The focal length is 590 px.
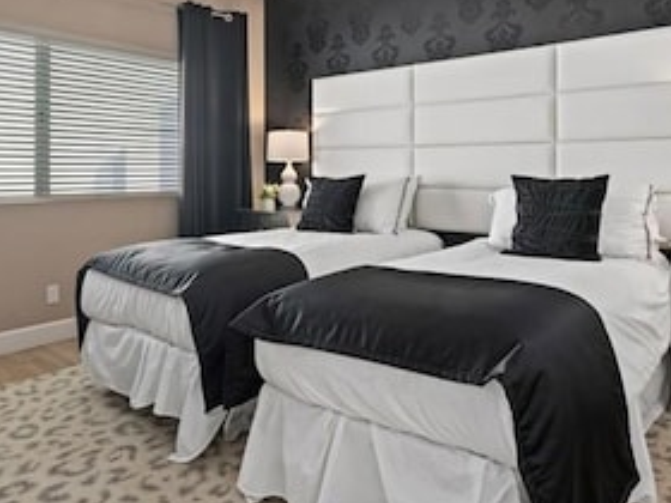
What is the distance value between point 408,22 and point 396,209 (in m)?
1.41

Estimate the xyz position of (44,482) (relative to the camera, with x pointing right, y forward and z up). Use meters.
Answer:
(-1.06, 2.25, -0.82)

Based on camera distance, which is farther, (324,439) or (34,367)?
(34,367)

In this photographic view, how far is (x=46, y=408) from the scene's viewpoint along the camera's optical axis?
2.88m

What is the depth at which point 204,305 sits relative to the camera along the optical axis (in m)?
2.33

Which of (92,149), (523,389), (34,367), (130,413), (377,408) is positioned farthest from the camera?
(92,149)

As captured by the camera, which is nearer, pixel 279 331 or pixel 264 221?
pixel 279 331

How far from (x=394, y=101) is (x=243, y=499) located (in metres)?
2.87

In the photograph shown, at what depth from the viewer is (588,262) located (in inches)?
104

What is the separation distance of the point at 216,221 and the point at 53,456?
100 inches

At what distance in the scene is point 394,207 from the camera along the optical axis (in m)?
3.80

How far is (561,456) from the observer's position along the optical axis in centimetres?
148

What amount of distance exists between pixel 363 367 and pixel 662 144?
2182 mm

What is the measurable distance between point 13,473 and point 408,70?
3.20 meters

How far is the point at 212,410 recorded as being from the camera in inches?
92.0

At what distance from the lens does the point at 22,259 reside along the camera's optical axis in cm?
380

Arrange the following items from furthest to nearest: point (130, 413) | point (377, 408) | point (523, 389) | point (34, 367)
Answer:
1. point (34, 367)
2. point (130, 413)
3. point (377, 408)
4. point (523, 389)

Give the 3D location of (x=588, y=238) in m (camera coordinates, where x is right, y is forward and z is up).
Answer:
(1.17, 2.71, 0.08)

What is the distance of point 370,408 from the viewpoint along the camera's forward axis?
1783mm

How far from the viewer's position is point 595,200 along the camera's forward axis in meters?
2.76

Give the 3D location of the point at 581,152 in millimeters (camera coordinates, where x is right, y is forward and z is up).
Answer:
(1379, 3245, 573)

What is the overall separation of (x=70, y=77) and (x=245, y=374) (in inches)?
108

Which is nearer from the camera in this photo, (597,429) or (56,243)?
(597,429)
